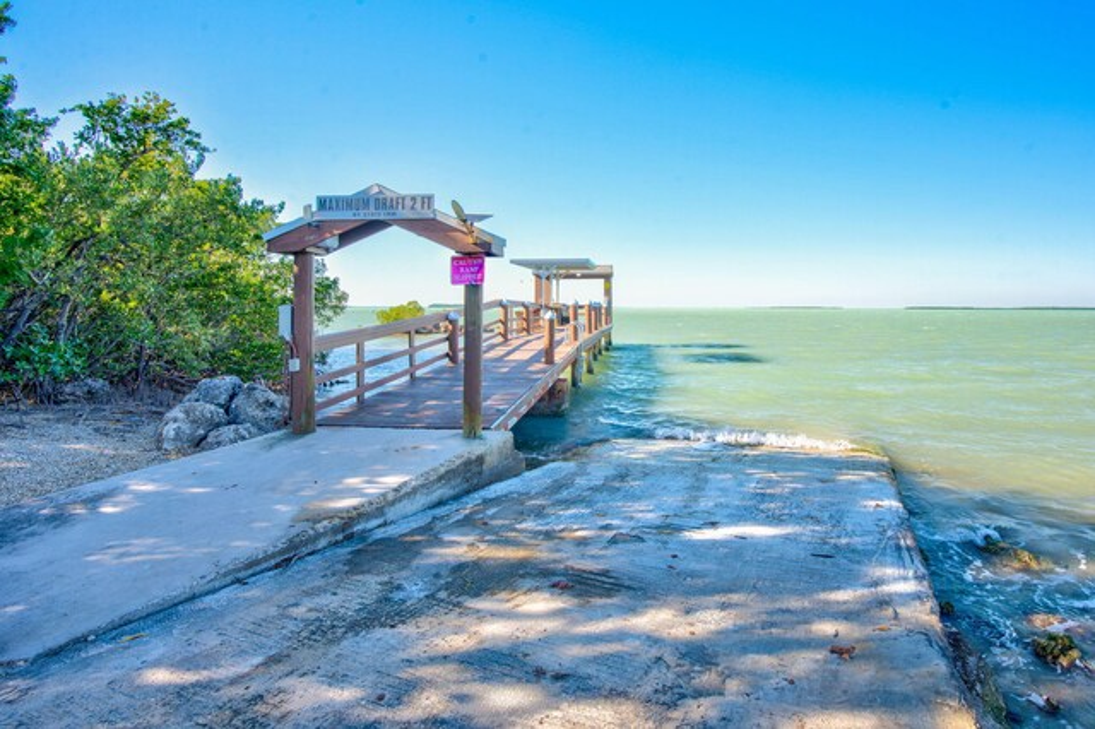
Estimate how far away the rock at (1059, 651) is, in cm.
407.4
